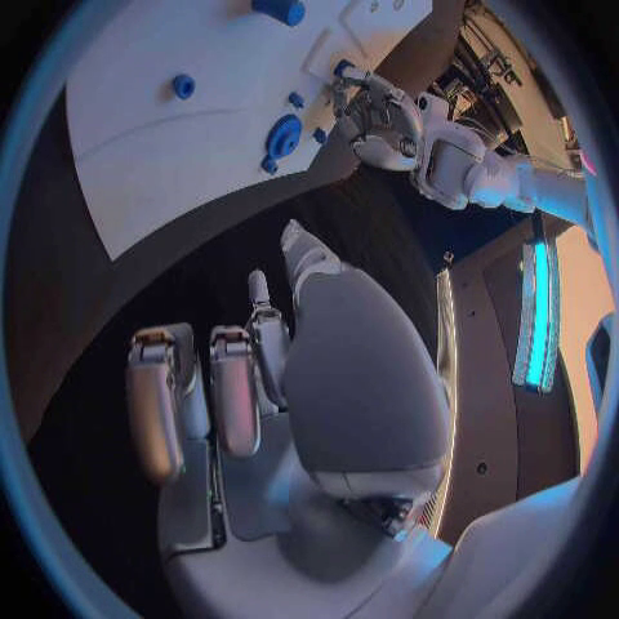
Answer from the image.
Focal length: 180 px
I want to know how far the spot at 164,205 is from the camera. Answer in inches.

5.6 inches

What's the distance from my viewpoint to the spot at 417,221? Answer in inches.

81.7 inches

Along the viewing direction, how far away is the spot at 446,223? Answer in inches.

70.2 inches

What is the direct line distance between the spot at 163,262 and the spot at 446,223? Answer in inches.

110.2 inches

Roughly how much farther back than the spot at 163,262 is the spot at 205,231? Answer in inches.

1.8 inches

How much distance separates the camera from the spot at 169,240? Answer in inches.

7.7 inches

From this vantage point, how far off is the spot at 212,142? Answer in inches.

5.3 inches

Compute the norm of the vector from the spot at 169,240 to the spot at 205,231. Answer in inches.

2.8 inches

